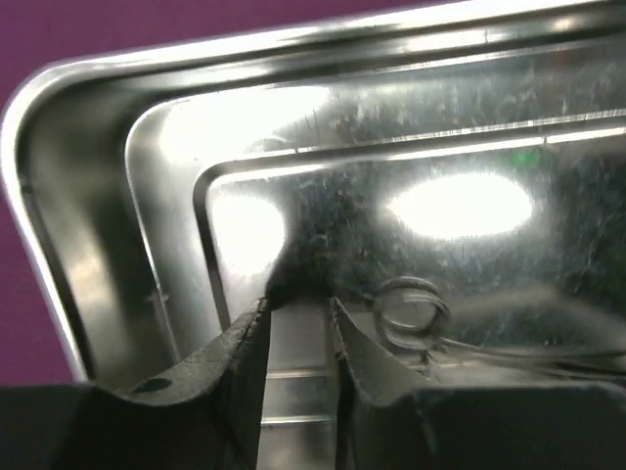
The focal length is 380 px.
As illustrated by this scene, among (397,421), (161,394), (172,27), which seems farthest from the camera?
(172,27)

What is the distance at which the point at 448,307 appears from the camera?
0.16m

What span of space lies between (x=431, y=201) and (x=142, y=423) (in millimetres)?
134

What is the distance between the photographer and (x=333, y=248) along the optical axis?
0.16m

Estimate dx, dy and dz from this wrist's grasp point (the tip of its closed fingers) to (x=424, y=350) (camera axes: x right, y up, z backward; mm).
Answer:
(54, -25, -18)

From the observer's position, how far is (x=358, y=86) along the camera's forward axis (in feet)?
0.47

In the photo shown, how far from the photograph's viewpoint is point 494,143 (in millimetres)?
147

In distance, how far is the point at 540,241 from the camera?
15.5 centimetres

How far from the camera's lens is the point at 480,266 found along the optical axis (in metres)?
0.16

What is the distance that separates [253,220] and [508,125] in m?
0.11

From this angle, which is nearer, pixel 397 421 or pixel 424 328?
pixel 397 421

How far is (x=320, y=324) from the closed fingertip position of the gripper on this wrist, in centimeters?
2.8

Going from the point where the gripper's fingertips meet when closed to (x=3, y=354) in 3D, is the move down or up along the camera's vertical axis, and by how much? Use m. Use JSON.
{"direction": "down", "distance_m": 0.045}

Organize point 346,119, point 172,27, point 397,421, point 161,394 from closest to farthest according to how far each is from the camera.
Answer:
point 397,421, point 161,394, point 346,119, point 172,27

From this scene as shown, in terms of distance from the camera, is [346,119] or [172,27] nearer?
[346,119]

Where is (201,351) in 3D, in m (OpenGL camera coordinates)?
(-0.029, -0.027, -0.092)

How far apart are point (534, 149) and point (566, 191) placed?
0.02 metres

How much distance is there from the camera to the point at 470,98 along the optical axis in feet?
0.47

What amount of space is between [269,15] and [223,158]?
3.94 inches

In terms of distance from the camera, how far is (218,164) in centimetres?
15.6

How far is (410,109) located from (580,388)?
0.13m

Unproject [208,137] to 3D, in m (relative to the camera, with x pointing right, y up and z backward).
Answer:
(-0.045, 0.041, -0.153)

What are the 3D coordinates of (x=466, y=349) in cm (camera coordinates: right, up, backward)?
(6.4, -4.9, -16.6)

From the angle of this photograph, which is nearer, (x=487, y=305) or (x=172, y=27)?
(x=487, y=305)

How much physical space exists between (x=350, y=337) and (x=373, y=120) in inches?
3.42

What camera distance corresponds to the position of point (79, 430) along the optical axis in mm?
34

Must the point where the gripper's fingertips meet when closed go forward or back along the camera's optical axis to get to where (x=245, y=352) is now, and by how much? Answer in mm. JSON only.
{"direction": "back", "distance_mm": 54}
